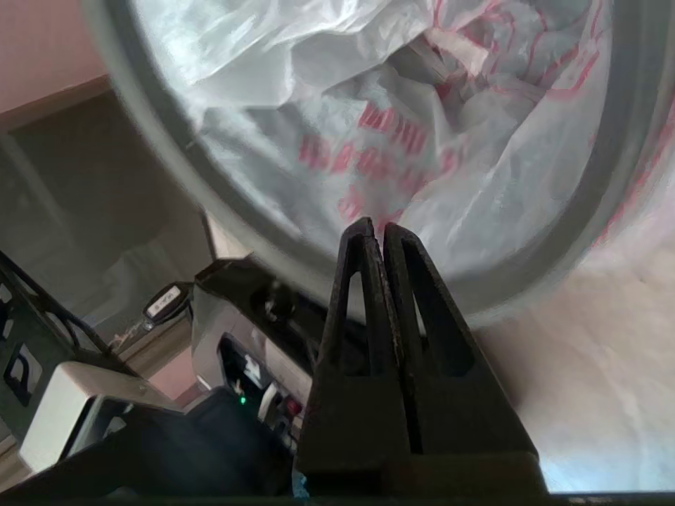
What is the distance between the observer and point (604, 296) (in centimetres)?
45.9

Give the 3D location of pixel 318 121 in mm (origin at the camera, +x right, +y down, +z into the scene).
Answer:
(-11, -75, 257)

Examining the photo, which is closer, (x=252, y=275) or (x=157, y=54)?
(x=157, y=54)

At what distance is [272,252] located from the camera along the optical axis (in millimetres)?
259

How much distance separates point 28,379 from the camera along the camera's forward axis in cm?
51.4

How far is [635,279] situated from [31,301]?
649mm

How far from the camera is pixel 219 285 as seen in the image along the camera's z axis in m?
0.56

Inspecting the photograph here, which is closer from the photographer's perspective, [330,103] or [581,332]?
[330,103]

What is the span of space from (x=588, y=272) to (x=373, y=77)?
1.068ft

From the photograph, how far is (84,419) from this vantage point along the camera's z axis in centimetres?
46.8

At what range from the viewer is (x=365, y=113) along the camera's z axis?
0.846ft

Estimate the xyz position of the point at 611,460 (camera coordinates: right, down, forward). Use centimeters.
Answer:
(37.7, 28.6, 60.4)

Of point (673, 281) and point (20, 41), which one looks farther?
point (20, 41)

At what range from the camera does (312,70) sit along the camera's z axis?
0.24m

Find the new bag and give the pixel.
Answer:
(386, 127)

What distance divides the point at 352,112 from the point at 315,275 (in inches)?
3.80

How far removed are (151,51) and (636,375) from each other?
1.839 ft

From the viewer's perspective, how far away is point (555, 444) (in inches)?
26.46
